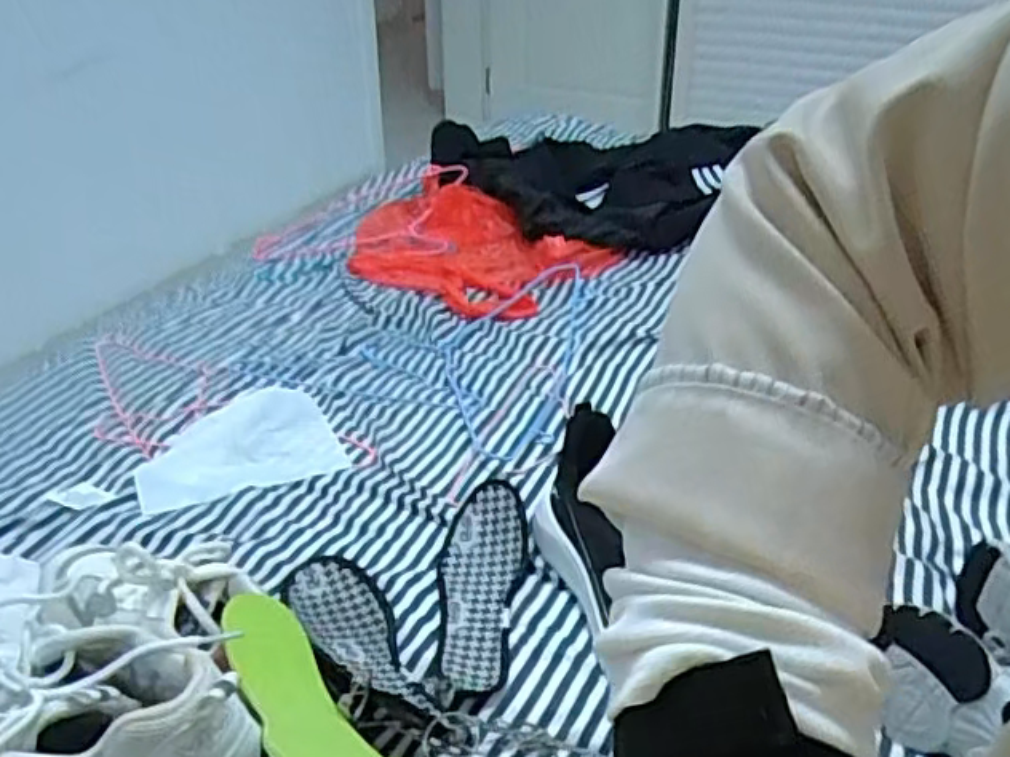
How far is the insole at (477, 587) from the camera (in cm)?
74.2
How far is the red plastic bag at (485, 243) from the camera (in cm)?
127.5
